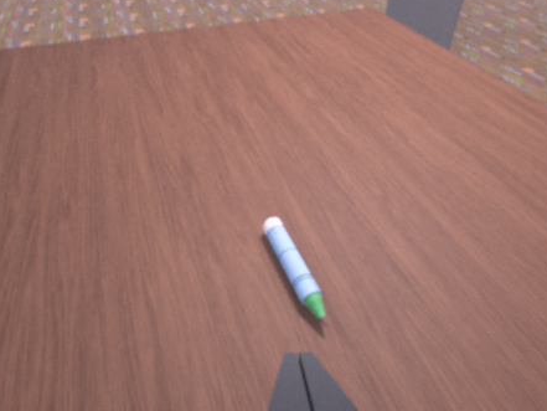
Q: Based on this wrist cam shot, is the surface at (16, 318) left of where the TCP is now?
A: Yes.
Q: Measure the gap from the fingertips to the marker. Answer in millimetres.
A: 179
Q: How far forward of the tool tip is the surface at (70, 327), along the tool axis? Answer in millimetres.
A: 160
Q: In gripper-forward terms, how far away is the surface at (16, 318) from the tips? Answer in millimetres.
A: 166
